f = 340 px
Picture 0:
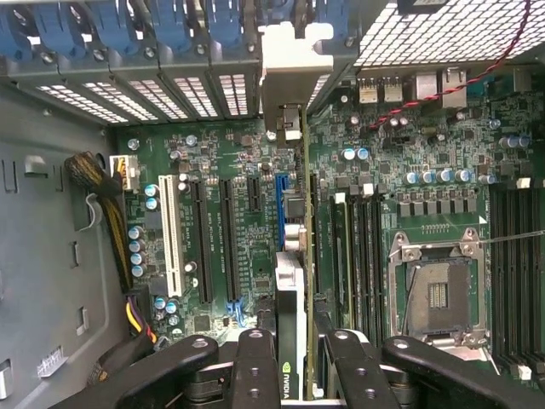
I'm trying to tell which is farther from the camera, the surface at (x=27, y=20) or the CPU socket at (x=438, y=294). CPU socket at (x=438, y=294)
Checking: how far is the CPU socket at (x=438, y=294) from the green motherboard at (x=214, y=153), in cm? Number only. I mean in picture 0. 20.3
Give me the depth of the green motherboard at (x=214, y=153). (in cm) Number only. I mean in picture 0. 24.6
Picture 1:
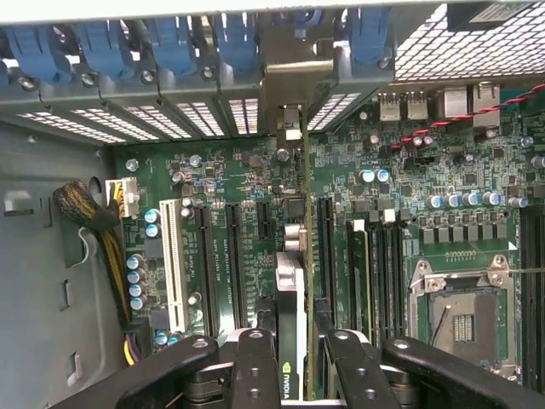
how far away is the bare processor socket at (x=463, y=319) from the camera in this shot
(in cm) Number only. 23.6
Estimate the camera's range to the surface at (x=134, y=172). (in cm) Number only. 22.3
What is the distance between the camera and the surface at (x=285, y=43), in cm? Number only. 10.4
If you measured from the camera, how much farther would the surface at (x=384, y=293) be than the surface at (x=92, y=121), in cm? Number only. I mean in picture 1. 8.4
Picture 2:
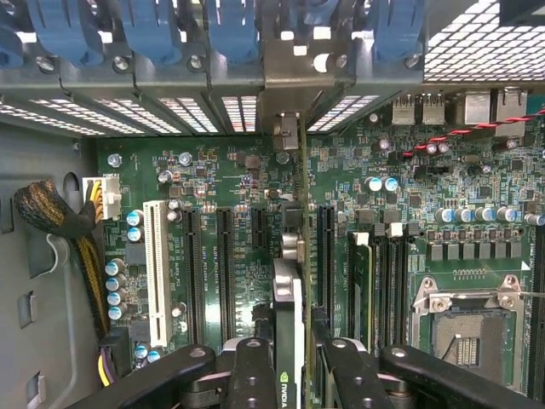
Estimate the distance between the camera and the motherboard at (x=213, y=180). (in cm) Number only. 20.4
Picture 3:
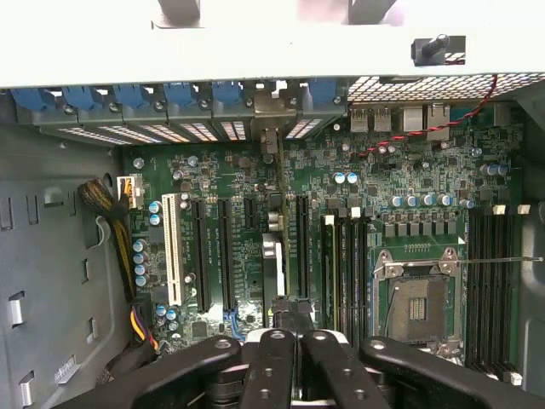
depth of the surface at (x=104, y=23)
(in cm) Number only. 26.4
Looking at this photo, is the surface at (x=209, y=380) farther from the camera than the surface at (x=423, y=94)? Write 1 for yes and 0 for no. 0
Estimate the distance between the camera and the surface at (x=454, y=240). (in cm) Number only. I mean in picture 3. 27.8
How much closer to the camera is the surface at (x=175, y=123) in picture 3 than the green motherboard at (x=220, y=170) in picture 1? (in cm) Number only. 6.0
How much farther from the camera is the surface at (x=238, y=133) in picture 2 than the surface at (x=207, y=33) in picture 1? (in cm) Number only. 8.2
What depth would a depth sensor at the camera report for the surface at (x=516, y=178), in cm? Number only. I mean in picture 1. 23.3
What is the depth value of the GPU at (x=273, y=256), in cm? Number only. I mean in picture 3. 20.0
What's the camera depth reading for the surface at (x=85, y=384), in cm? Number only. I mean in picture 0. 18.8
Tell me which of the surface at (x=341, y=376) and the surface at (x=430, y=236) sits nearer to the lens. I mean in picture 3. surface at (x=341, y=376)
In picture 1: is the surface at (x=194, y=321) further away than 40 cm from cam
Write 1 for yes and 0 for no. 0
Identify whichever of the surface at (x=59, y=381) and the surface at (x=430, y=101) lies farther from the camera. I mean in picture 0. surface at (x=430, y=101)
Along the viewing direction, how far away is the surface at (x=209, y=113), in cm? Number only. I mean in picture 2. 13.5
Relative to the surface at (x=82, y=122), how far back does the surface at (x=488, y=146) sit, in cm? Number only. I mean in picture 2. 6.5
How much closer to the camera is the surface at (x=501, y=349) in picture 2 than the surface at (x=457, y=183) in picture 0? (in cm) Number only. 3.4
